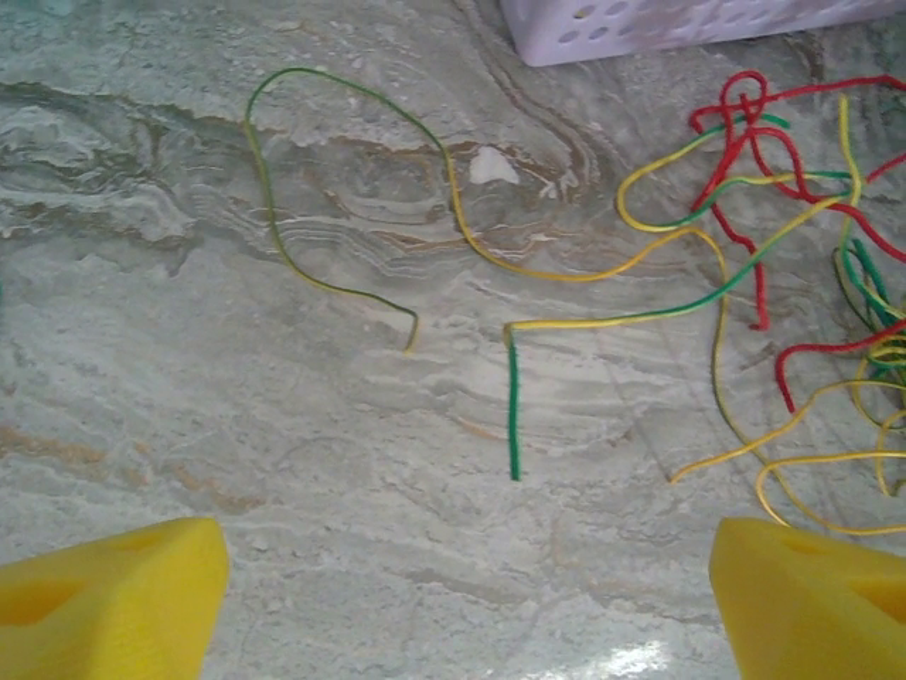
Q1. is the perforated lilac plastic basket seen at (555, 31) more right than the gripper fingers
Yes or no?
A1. yes

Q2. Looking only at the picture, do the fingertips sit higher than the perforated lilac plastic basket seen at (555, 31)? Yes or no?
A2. no

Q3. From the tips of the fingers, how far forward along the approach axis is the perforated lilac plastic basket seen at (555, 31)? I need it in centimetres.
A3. 19.1 centimetres

